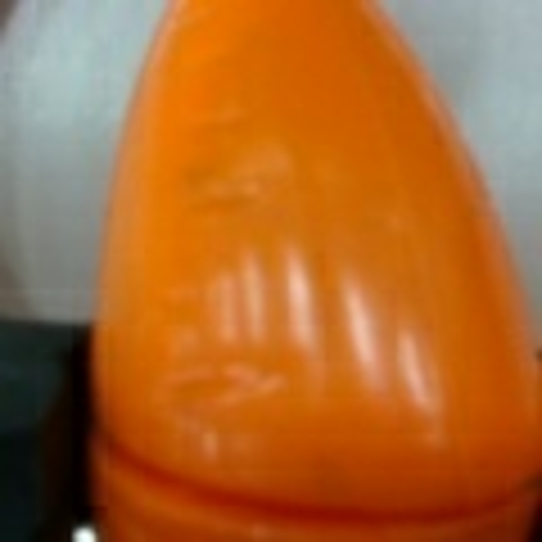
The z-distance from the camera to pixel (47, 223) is 113 millimeters.
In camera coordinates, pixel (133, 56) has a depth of 109 millimeters.
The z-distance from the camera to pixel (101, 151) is 111 millimeters.
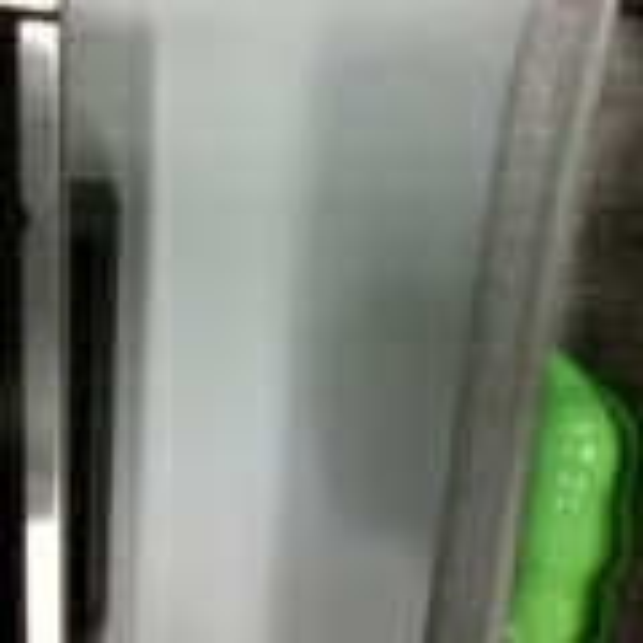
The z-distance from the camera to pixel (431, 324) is 307 millimeters.
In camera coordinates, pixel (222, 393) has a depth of 318 millimeters.
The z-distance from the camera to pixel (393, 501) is 330 millimeters.
